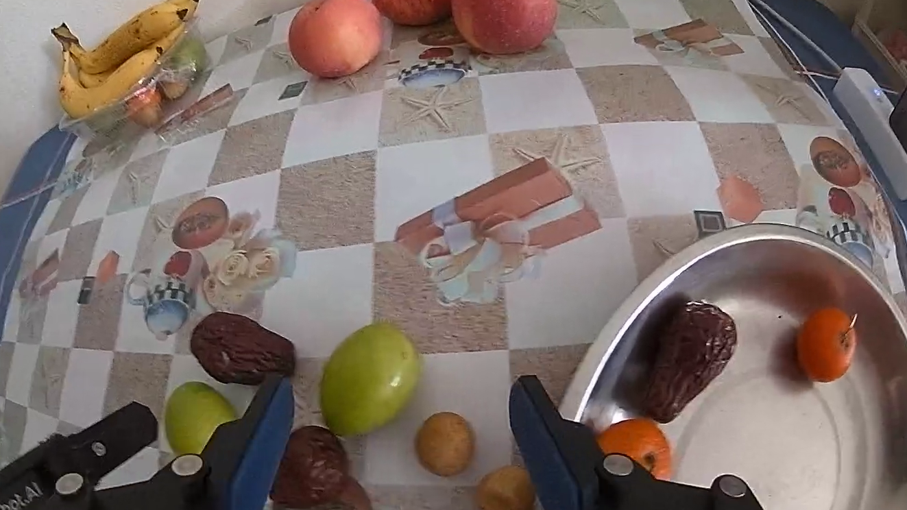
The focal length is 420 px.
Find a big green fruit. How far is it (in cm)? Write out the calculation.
Position in the image: (371, 373)
Edge pixels: (335, 349), (398, 412)
Apparent size = sqrt((398 - 335)**2 + (412 - 349)**2) = 89 px
Real size ~ 3.6 cm
Depth = focal length * real size / apparent size = 420 * 3.6 / 89 = 17.0 cm
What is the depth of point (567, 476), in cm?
7.3
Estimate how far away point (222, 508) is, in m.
0.07
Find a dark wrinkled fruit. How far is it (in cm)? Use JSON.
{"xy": [698, 340], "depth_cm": 13.4}
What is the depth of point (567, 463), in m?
0.08
